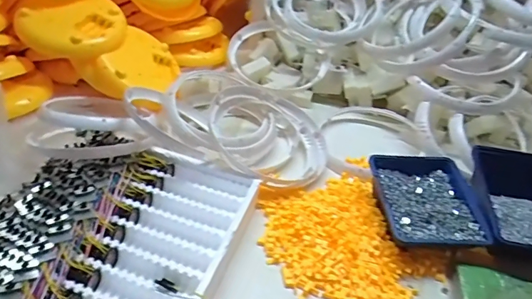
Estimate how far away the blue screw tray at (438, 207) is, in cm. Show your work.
Opposite edges: (370, 157), (491, 243)
Physical size ≈ 19.4 cm
Size in pixels = √((491 − 370)² + (243 − 157)²) = 148 px
Focal length ≈ 420 px
Distance = focal length × physical size ÷ size in pixels = 420 × 19.4 ÷ 148 = 55.1 cm
